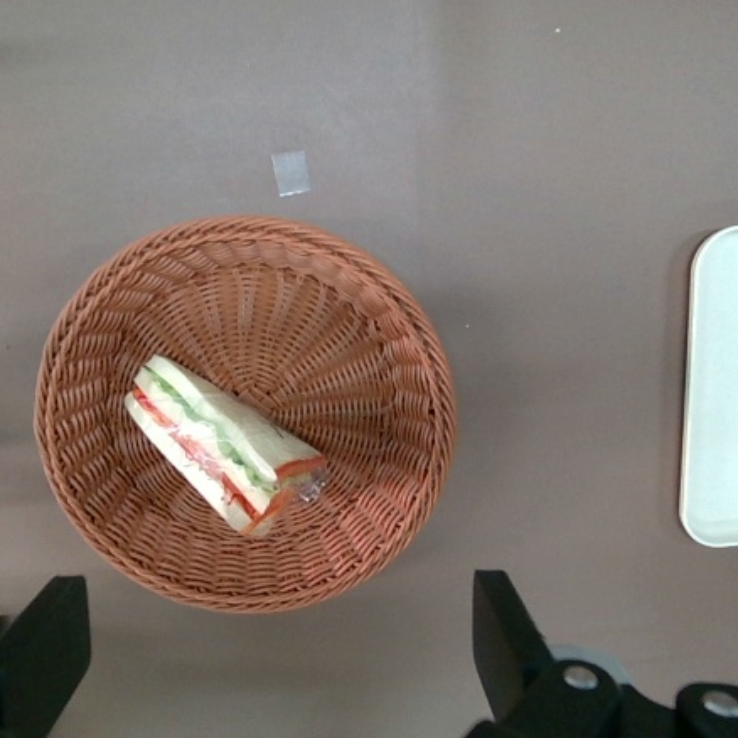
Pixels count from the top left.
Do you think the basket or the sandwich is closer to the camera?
The sandwich.
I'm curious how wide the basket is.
29.6 cm.
